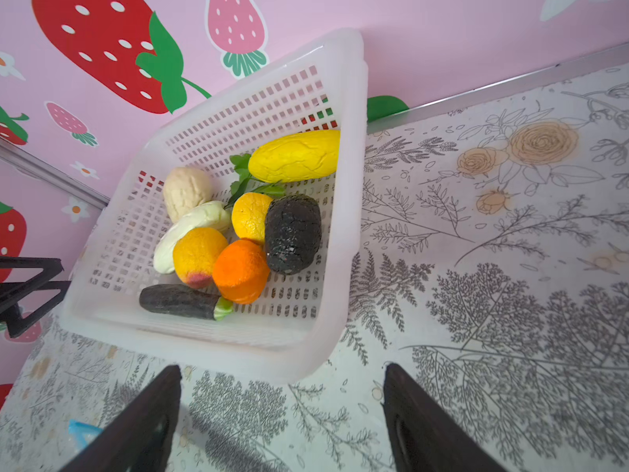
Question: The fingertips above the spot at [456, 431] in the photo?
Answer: Yes.

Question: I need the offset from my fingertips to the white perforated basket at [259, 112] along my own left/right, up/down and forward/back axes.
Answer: 2.3cm to the left / 6.2cm up / 27.4cm forward.

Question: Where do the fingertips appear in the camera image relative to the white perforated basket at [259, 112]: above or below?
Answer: Below.

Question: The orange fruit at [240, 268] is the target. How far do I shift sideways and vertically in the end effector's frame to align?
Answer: 3.7cm to the left / 5.8cm down.

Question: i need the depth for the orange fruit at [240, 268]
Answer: 25.4cm.

